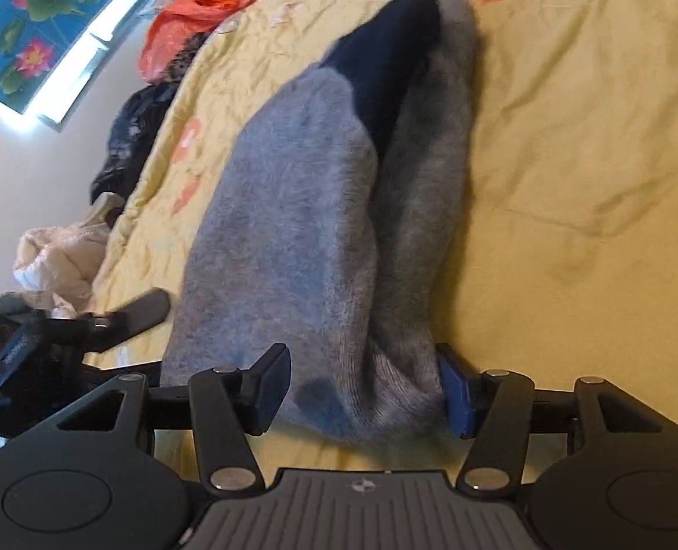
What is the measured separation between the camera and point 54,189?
1.829 m

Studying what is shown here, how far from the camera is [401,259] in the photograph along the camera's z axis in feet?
0.498

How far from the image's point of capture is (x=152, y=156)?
71.4cm

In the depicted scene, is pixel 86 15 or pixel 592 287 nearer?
pixel 592 287

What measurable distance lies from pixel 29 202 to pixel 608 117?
2.336 metres

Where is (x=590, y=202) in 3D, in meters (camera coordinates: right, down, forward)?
(0.089, -0.025, 0.133)

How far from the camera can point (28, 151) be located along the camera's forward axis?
1.719m

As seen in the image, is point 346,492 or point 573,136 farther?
point 573,136

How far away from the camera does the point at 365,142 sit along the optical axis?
0.521 ft

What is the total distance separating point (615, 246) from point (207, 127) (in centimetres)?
58.3

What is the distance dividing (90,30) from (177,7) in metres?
1.533

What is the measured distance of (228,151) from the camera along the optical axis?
0.463 m

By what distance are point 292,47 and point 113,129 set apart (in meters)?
0.884

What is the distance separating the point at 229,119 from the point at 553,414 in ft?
1.737

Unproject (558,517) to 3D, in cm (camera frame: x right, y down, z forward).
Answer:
(3.0, 3.4, 4.7)

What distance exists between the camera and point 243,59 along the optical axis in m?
0.613

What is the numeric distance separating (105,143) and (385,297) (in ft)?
7.677

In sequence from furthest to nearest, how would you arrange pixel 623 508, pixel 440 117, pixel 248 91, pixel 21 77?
pixel 21 77 > pixel 248 91 > pixel 440 117 > pixel 623 508

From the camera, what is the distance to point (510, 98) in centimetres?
18.1

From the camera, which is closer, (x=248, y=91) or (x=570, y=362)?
(x=570, y=362)

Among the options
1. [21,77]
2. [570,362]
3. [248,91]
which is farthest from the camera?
[21,77]

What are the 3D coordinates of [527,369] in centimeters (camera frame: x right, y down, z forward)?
(6.1, 3.2, 12.9)

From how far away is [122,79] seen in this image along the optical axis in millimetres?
2008
